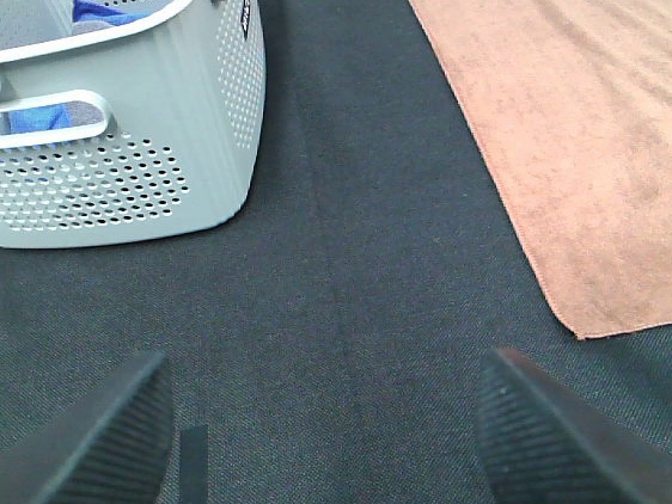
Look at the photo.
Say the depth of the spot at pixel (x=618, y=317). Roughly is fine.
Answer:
About 0.39 m.
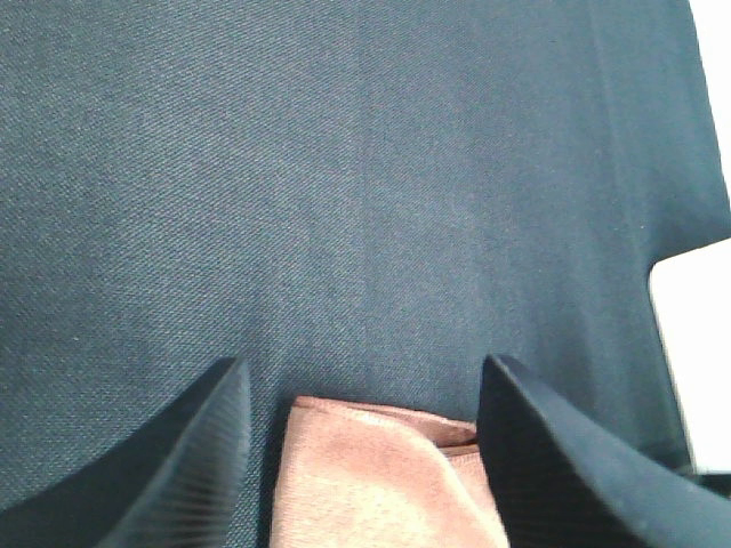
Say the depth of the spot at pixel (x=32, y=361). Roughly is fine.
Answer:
About 0.21 m.
